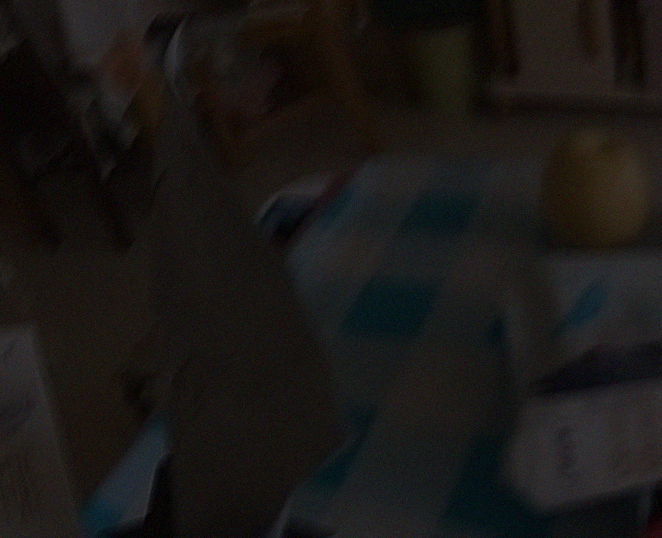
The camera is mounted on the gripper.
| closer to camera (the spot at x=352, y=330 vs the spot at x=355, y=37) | spot at x=352, y=330 |
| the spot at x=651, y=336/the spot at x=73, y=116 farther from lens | spot at x=73, y=116 |
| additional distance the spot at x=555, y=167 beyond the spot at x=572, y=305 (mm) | 104 |
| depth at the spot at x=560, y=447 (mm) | 238 |
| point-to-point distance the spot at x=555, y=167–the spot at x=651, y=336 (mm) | 158 |
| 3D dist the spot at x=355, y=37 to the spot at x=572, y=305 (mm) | 1646 |
